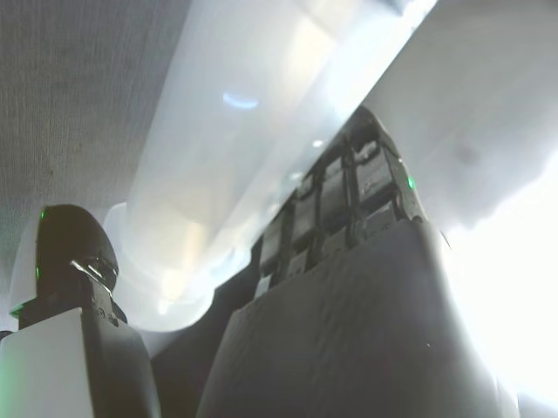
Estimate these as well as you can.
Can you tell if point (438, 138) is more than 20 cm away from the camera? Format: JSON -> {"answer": true}
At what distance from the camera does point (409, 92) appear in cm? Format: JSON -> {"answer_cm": 43.1}
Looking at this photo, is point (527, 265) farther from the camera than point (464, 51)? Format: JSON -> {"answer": true}
